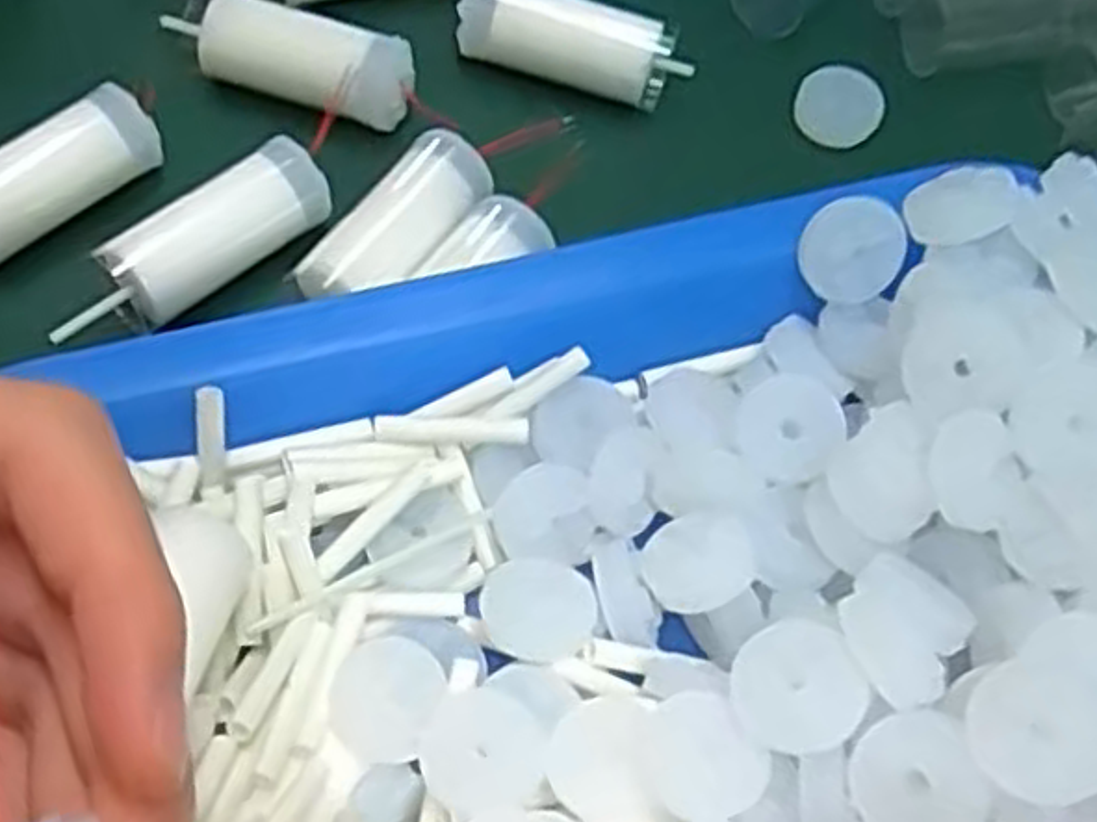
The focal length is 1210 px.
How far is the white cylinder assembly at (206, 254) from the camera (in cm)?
26.0
